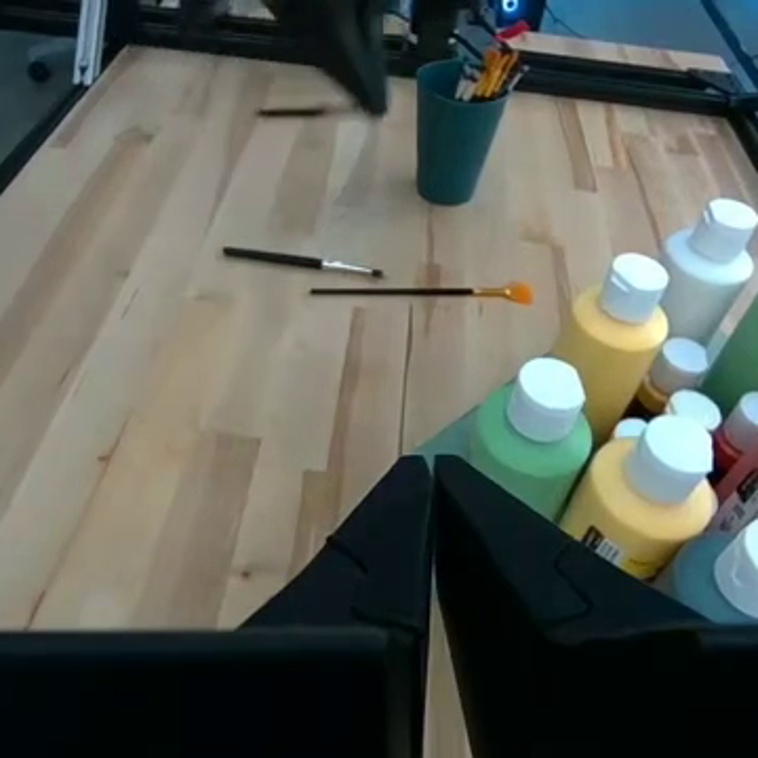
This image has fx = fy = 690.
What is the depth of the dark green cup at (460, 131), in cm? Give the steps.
Real size ~ 6.6 cm
Edges: (417, 131), (495, 131)
Apparent size = 495 - 417 = 78 px
Distance = focal length * real size / apparent size = 690 * 6.6 / 78 = 58.4 cm
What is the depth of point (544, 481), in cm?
27.4
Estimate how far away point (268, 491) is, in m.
0.412
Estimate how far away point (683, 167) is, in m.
0.721
